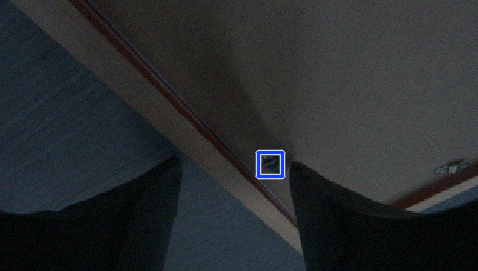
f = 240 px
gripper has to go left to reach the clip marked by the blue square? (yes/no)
No.

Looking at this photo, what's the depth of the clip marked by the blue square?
About 15.5 cm.

